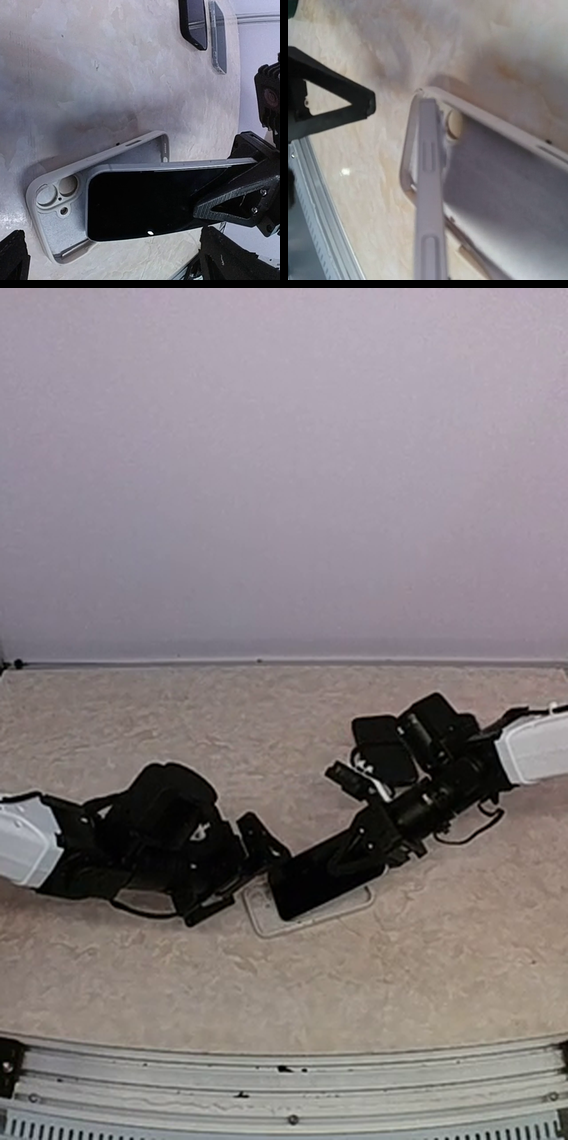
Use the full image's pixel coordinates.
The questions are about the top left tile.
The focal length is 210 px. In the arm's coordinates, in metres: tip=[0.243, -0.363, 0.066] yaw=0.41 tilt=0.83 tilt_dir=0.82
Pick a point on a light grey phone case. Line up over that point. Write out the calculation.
Light grey phone case: pixel (54, 201)
Going straight down, the gripper lands at: (53, 205)
Gap right in the image ≈ 0.002 m
Gap up in the image ≈ 0.002 m
Image right, in the arm's axes = (cos(yaw), sin(yaw)) = (cos(0.41), sin(0.41)) = (0.917, 0.399)
Image up, in the arm's axes = (-sin(yaw), cos(yaw)) = (-0.399, 0.917)
Move = gap right × image right + gap up × image up = 0.002 × (0.917, 0.399) + 0.002 × (-0.399, 0.917) = (0.001, 0.003) m
Target = tip + move = (0.243, -0.363) + (0.001, 0.003) = (0.244, -0.360) m
Distance to move = √(0.001² + 0.003²) = 0.003 m
Lined up to begin with (within 0.02 m)? 0.003 < 0.02, so yes
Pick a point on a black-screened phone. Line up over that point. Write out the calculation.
Black-screened phone: pixel (157, 198)
Going straight down, the gripper lands at: (53, 205)
Gap right in the image ≈ 0.051 m
Gap up in the image ≈ 0.004 m
Image right, in the arm's axes = (cos(yaw), sin(yaw)) = (cos(0.41), sin(0.41)) = (0.917, 0.399)
Image up, in the arm's axes = (-sin(yaw), cos(yaw)) = (-0.399, 0.917)
Move = gap right × image right + gap up × image up = 0.051 × (0.917, 0.399) + 0.004 × (-0.399, 0.917) = (0.045, 0.024) m
Target = tip + move = (0.243, -0.363) + (0.045, 0.024) = (0.288, -0.339) m
Distance to move = √(0.045² + 0.024²) = 0.051 m
Lined up to begin with (within 0.02 m)? 0.051 ≥ 0.02, so no
